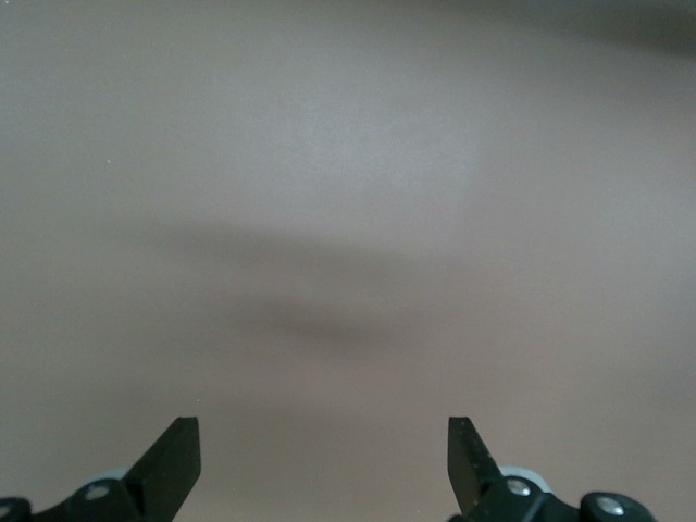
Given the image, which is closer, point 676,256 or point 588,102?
point 588,102

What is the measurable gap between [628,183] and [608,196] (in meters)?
0.026

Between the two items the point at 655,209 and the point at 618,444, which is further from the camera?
the point at 618,444

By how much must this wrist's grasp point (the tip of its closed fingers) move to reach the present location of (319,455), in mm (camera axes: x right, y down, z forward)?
(-29, 172, 354)

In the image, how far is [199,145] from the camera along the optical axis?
447mm

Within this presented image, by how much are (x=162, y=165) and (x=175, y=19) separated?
147 mm

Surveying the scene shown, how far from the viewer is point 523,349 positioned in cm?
50.8

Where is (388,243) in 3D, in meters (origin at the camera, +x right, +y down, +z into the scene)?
(0.042, -0.026, 0.476)

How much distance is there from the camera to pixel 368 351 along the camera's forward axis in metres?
0.498

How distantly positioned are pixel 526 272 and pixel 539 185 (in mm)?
100

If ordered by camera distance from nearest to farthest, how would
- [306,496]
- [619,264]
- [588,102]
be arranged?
[588,102], [619,264], [306,496]

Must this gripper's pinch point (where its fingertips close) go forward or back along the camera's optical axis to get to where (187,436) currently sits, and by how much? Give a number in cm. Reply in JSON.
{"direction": "back", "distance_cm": 2.4}

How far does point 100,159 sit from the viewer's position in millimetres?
444

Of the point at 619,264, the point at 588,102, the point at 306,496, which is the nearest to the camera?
the point at 588,102

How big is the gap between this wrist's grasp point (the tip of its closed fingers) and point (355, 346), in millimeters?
333

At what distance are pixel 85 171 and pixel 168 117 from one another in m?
0.106

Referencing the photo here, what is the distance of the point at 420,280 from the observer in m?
0.486

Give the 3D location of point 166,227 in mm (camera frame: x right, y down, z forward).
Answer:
(-203, -42, 461)

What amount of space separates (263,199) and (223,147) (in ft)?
0.225

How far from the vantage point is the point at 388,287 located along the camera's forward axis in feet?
1.593

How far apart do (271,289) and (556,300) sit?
33.5 centimetres

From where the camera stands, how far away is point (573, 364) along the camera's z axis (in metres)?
0.515

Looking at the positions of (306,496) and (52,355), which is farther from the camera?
(306,496)

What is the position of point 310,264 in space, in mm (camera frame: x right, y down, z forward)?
(-46, -1, 476)

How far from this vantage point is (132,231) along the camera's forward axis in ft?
1.508

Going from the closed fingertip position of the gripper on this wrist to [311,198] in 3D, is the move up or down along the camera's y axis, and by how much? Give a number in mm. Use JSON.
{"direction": "up", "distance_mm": 136}

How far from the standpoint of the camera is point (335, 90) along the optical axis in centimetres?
44.3
